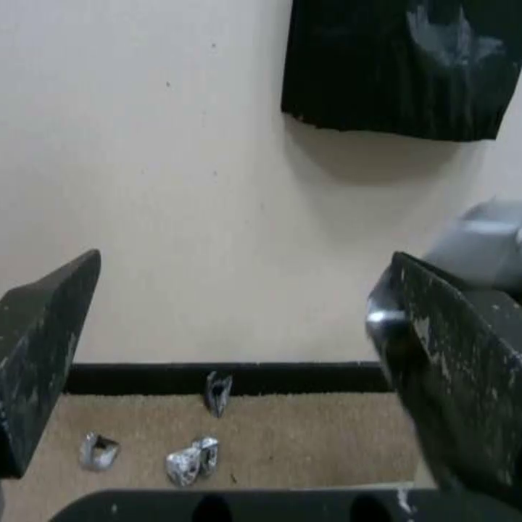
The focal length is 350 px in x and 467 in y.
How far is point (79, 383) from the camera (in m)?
0.67
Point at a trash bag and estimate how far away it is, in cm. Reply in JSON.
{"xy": [414, 67], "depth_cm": 43.5}
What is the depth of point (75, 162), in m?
0.53
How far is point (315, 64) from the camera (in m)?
0.46
